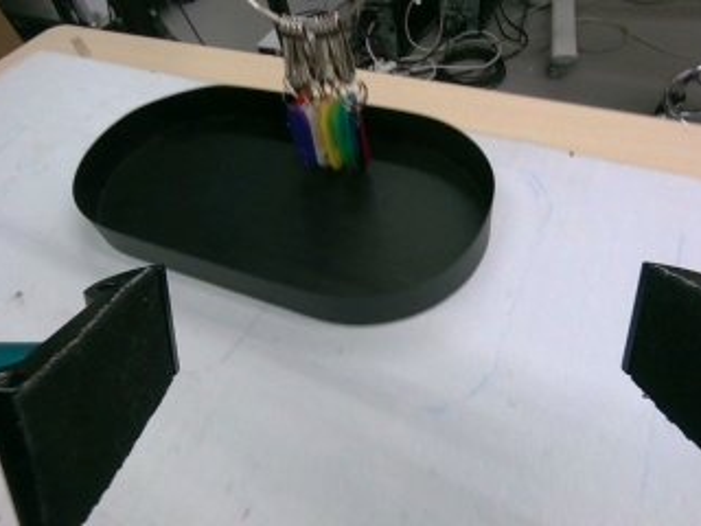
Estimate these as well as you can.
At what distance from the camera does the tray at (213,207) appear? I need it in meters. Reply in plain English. 0.336 m, roughly.
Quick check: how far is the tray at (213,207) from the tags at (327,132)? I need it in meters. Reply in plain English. The distance is about 0.098 m.
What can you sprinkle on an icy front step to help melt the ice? Salt
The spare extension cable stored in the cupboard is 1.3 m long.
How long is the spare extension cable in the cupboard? The spare extension cable is 1.3 m long.
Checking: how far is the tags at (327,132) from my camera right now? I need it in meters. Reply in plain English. I'd estimate 0.306 m.
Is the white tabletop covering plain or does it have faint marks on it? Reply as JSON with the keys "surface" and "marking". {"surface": "white tabletop covering", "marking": "faint marks"}
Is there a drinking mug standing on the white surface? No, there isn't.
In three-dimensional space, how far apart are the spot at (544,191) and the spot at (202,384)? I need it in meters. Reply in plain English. Roughly 0.234 m in a straight line.
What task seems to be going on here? A bunch of colourful tags on rings seems to be being lowered into or lifted out of a black tray.
